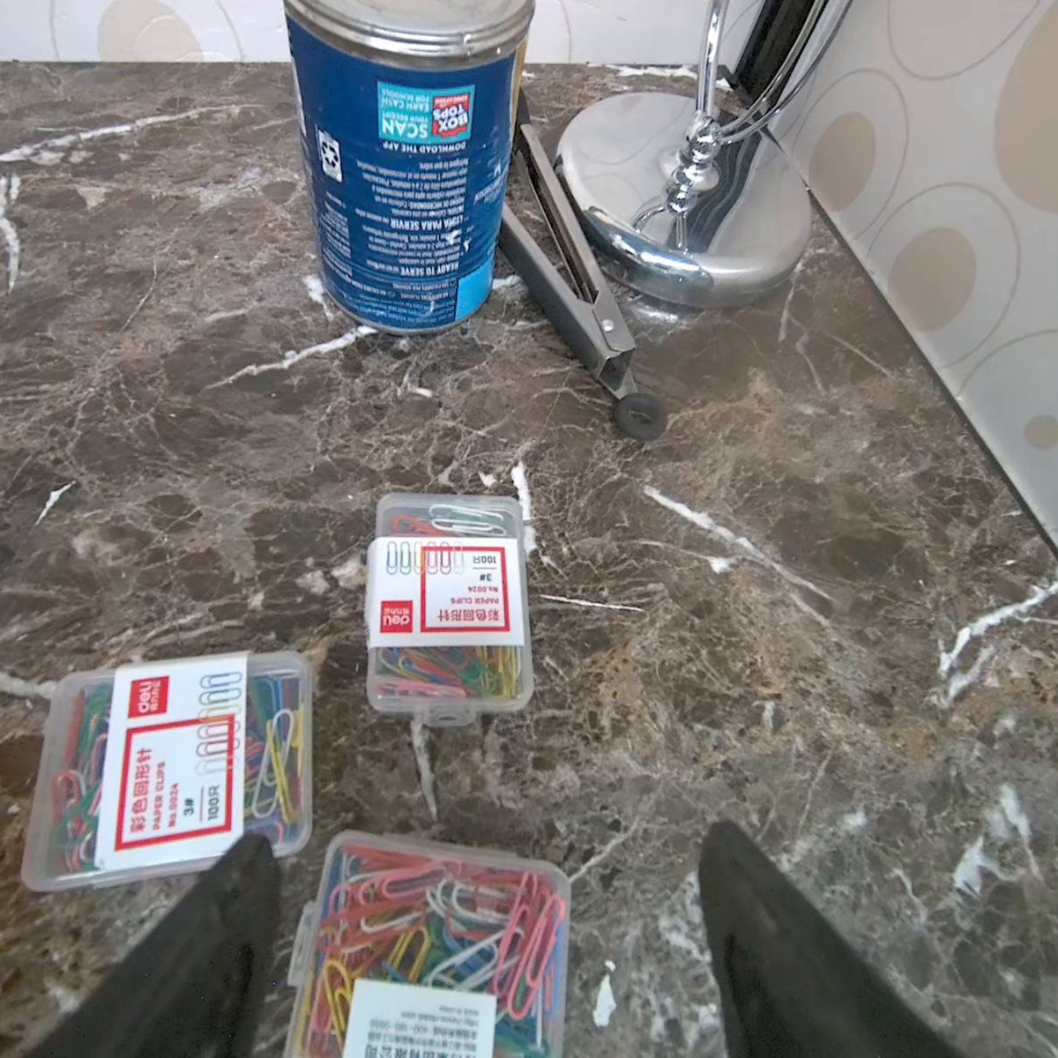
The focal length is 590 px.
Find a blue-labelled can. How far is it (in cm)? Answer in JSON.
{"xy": [406, 68], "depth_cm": 18.1}
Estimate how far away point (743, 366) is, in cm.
29.2
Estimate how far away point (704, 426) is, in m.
0.271
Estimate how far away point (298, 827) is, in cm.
16.2
